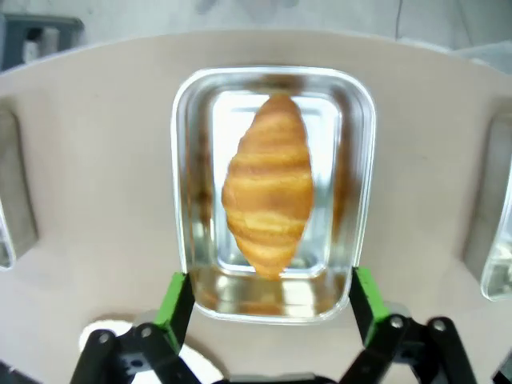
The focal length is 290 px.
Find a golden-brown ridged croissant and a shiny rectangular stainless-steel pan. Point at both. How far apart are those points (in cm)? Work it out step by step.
Golden-brown ridged croissant: pixel (270, 194), depth ≈ 19.1 cm
Shiny rectangular stainless-steel pan: pixel (362, 127), depth ≈ 17.6 cm
Difference in the image plane ≈ 7.4 cm
Depth difference = 19.1 - 17.6 = 1.5 cm
Distance = sqrt(difference in the image plane^2 + depth difference^2) = sqrt(7.4^2 + 1.5^2) = 7.6 cm
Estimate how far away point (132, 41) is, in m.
0.205
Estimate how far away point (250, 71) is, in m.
0.162
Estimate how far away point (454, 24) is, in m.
0.866
